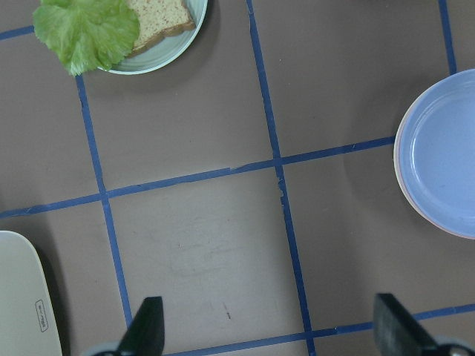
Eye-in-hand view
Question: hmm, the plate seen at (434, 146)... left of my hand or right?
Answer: right

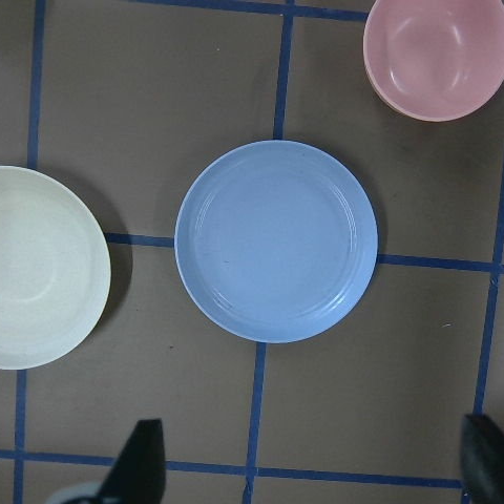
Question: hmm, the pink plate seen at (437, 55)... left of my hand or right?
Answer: right

